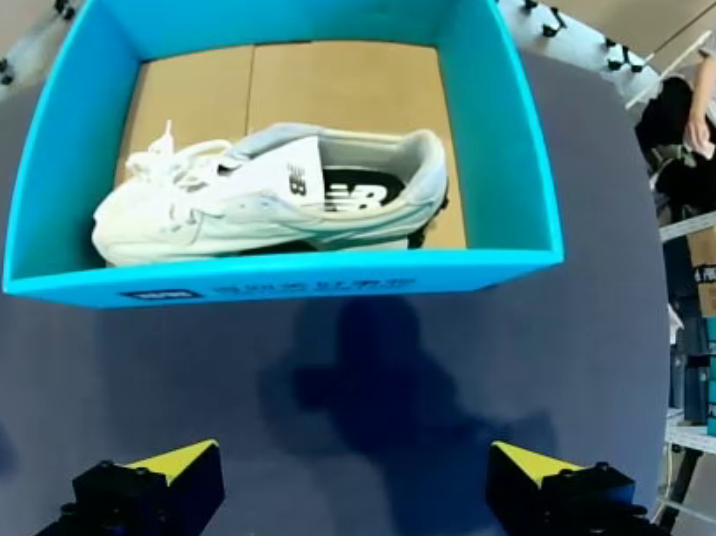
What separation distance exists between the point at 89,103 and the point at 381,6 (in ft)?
0.99

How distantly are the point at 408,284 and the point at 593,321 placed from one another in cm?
24.2

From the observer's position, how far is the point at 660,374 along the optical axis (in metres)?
0.36

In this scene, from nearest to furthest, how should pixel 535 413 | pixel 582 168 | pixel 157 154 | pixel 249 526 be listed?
1. pixel 157 154
2. pixel 249 526
3. pixel 535 413
4. pixel 582 168

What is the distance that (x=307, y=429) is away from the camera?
30.4 centimetres

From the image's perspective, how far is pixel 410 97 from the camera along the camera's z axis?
368 mm

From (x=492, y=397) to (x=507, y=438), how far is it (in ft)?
0.16

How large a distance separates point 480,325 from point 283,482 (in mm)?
238

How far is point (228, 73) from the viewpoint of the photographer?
13.91 inches

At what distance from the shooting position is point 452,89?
0.35 meters

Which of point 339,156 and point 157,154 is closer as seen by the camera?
point 157,154

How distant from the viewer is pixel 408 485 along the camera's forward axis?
303 mm

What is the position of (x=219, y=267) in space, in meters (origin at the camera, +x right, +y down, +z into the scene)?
(-0.072, -0.002, 0.185)

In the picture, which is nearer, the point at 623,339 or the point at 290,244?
the point at 290,244

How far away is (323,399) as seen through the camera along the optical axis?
0.31m

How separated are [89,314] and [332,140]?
0.29 meters

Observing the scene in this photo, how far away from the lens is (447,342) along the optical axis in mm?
332

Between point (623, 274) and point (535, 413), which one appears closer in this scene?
point (535, 413)

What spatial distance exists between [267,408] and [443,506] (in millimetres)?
199

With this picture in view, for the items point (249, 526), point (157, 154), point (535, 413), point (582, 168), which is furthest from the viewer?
point (582, 168)

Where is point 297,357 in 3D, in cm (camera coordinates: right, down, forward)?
(-5.3, 7.7, 31.5)

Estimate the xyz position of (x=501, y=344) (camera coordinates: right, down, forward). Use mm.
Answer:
(140, 72, 337)

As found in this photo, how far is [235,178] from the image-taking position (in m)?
0.23
